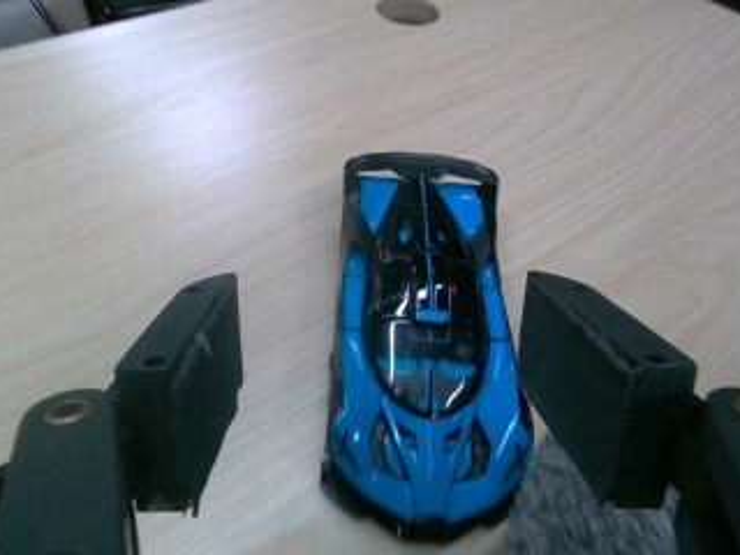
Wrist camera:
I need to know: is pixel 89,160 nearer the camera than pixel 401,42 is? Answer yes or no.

yes

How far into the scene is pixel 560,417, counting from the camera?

7.9 cm

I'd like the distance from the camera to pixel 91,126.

26.6 cm

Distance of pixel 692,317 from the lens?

23.4 cm

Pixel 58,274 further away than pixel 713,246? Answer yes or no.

no

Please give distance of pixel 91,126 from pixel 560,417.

28.2 cm

